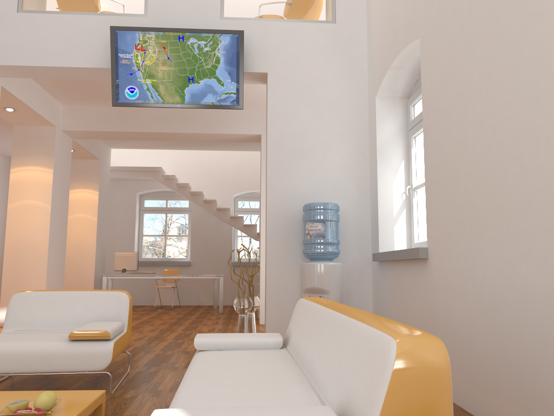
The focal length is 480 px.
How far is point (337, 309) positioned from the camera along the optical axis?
2123 mm

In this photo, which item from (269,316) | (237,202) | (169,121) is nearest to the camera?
(269,316)

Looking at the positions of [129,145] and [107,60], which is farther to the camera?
[129,145]

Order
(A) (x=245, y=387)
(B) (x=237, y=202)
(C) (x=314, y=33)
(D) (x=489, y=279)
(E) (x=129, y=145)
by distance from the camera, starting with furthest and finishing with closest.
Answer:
(B) (x=237, y=202) → (E) (x=129, y=145) → (C) (x=314, y=33) → (D) (x=489, y=279) → (A) (x=245, y=387)

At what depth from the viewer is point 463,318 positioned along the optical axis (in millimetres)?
2921

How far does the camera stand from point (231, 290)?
1127cm

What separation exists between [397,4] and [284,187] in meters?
2.07

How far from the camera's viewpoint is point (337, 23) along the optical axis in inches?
214

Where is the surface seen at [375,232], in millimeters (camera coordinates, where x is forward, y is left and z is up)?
(4976, -1019, -255)

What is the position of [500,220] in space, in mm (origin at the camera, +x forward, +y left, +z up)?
(2503, -1167, -66)

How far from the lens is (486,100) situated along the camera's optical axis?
8.77 ft

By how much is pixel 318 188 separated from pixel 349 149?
56 cm

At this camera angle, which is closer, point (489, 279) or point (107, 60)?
point (489, 279)

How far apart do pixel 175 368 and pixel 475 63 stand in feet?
10.7

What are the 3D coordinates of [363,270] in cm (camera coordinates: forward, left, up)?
(509, -92, -66)

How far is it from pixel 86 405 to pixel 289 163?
334 cm

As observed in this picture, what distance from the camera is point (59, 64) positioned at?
17.0 ft

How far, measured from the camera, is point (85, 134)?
778 centimetres

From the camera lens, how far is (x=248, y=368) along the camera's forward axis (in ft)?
7.50

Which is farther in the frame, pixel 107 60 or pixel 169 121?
pixel 169 121

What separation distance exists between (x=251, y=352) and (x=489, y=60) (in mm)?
2095

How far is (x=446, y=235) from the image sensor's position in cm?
318

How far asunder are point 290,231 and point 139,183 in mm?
7267
